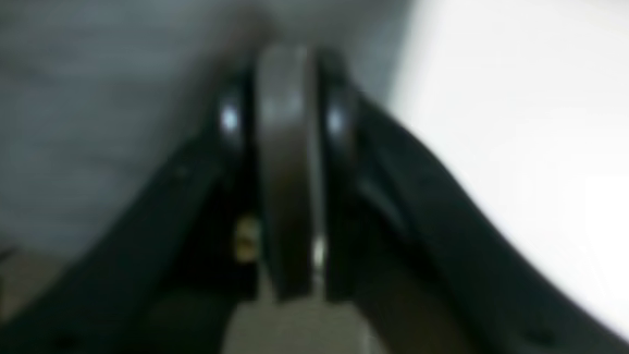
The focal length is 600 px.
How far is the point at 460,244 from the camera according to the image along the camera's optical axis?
7.2cm

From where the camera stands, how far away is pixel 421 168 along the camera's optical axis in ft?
0.284

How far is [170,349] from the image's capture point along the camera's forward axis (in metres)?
0.070

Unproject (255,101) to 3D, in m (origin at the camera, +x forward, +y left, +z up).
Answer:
(0.094, 0.009, 0.012)

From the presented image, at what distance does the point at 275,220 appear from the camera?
0.093 m

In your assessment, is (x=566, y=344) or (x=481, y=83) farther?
(x=481, y=83)

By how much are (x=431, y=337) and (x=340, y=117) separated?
0.036 m

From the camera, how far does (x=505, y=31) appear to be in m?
0.139

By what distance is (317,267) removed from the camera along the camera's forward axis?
3.86 inches

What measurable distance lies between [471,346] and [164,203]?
43 millimetres

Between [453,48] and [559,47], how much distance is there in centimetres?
2.5

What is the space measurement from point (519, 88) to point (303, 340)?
0.860 metres

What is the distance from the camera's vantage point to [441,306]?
6.9cm

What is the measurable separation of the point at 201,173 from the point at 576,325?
5.2 centimetres

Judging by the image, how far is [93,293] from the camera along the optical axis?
65 millimetres

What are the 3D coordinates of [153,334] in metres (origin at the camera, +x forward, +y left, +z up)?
(0.065, 0.017, -0.017)

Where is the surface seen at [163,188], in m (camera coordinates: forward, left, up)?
(0.084, 0.021, -0.002)

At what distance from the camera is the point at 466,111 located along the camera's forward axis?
145mm
